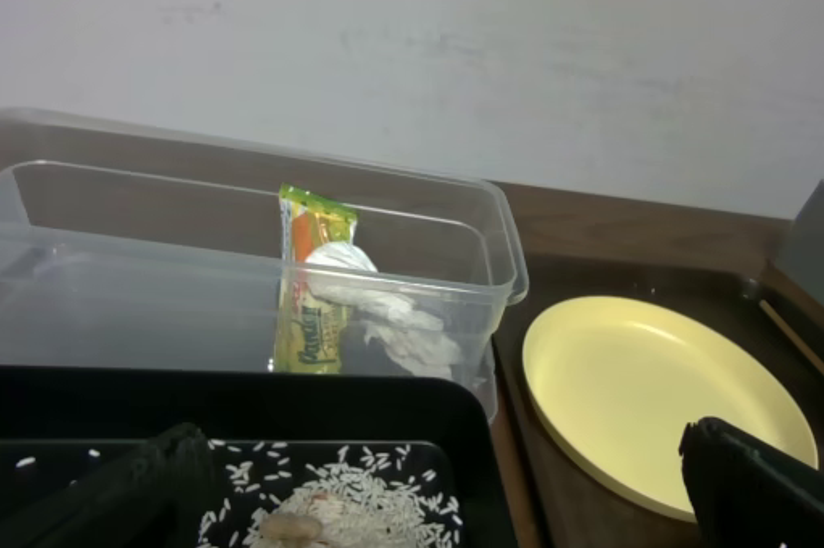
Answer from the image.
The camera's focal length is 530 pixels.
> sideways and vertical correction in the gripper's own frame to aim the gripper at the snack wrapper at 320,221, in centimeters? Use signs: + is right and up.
[-8.1, -5.4]
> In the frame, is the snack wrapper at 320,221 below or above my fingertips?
above
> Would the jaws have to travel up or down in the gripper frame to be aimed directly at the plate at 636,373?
down
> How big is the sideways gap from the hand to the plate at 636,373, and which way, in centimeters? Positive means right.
+13.6
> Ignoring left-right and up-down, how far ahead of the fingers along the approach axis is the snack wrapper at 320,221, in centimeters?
24.9
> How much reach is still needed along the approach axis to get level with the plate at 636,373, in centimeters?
22.6
